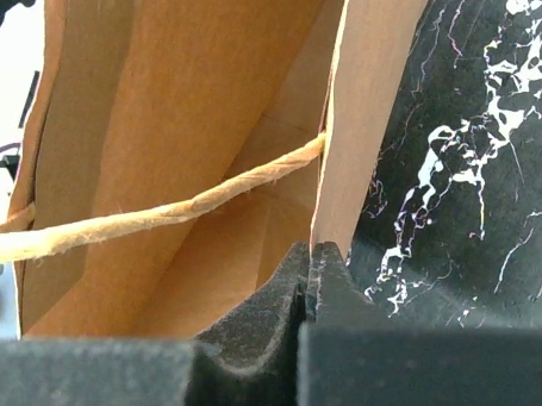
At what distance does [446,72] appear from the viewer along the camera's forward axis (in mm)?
382

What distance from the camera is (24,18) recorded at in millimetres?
750

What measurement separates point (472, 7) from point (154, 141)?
265 mm

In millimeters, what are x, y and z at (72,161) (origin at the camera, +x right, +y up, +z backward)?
(-72, 15, -199)

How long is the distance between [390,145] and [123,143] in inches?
9.80

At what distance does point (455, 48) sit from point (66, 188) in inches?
11.81

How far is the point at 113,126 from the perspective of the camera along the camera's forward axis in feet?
0.699

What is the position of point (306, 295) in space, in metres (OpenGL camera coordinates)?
(0.008, -0.019, -0.105)

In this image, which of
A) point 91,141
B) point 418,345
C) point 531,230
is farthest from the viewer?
point 531,230

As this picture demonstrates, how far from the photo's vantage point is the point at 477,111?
366mm

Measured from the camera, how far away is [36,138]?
18.1 cm

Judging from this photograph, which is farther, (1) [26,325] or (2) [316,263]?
(1) [26,325]

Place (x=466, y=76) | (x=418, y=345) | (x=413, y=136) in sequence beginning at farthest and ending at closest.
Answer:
(x=413, y=136)
(x=466, y=76)
(x=418, y=345)

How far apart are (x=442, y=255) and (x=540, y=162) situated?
0.100 meters

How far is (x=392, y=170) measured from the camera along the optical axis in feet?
1.355

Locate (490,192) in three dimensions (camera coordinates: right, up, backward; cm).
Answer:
(16.0, 0.8, -35.9)

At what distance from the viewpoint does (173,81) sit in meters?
0.240

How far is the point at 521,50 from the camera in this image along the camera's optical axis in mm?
343

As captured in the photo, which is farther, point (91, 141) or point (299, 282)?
point (91, 141)

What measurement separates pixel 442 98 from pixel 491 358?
38.4 centimetres

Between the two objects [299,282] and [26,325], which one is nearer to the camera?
[299,282]

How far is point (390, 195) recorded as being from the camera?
0.415 m

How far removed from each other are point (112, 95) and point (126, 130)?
0.021 meters
